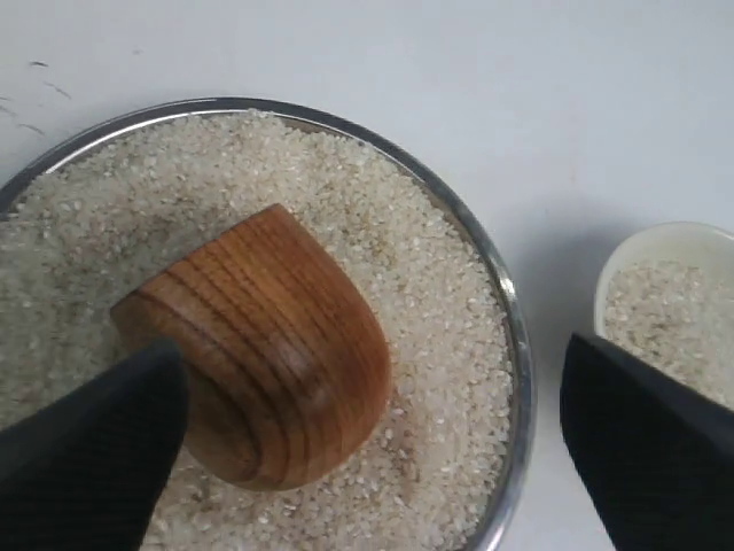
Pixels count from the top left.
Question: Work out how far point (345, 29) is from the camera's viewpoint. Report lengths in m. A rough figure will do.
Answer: Around 0.35 m.

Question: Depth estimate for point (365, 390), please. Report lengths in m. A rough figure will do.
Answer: Estimated at 0.18 m.

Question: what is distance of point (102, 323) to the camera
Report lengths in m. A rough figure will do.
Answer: That's 0.21 m.

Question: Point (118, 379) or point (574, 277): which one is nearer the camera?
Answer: Closer: point (118, 379)

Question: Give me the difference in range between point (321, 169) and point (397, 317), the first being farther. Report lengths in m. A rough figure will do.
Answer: Something like 0.04 m.

